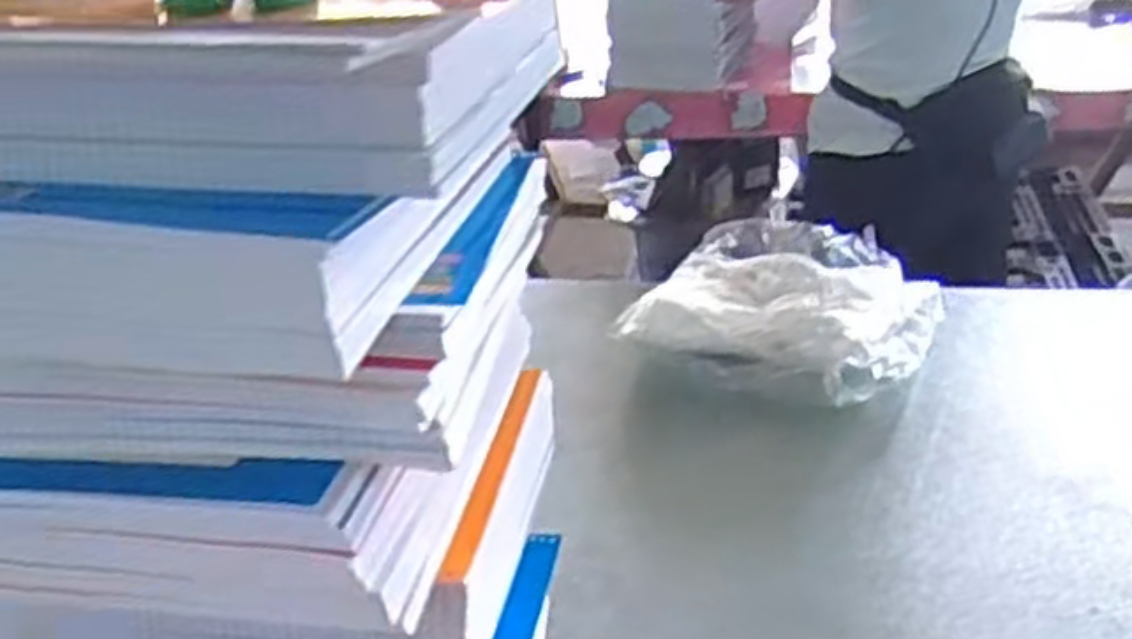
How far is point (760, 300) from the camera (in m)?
1.145
